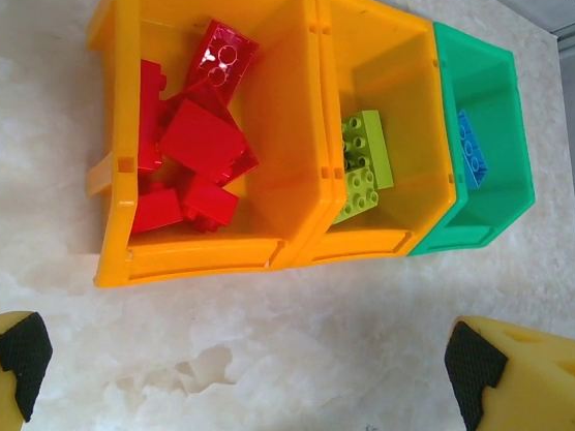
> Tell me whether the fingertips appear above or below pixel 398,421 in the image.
Above.
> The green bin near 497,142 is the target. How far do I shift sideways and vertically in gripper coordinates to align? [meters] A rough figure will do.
0.23 m right; 0.06 m down.
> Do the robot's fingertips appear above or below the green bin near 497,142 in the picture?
Below.
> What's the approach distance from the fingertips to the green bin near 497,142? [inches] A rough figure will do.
About 11 in.
